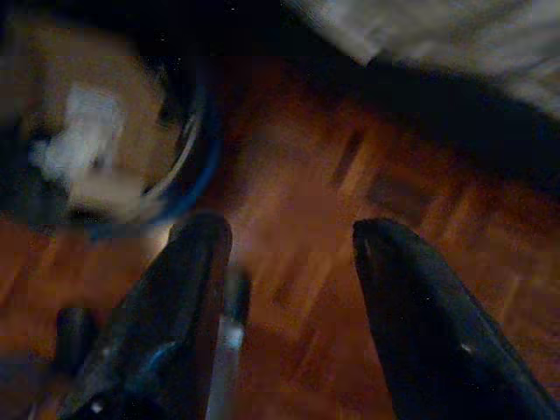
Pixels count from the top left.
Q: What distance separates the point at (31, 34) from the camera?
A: 41cm
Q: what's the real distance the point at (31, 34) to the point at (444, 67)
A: 50cm
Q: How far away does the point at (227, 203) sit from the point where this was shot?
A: 67cm
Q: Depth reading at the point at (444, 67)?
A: 44cm
